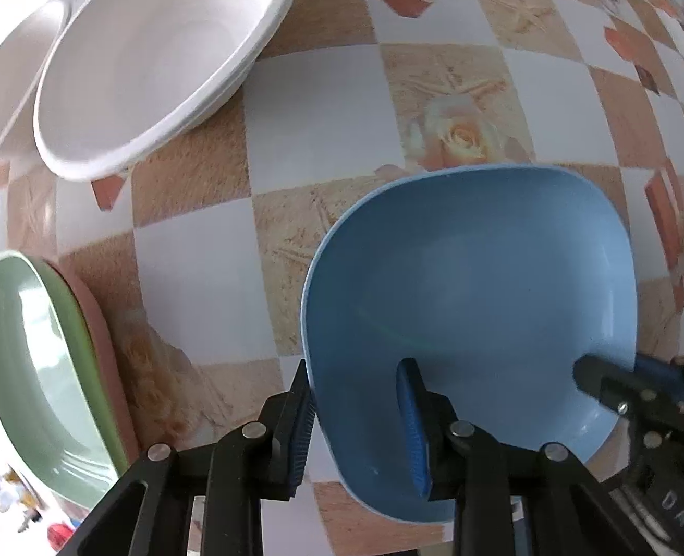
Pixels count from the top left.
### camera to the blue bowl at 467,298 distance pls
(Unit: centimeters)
13.5 centimeters

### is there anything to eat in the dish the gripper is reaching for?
no, the dish is empty.

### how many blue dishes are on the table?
one

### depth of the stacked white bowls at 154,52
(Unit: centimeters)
14.3 centimeters

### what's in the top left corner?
white bowls

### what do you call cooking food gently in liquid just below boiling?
simmering

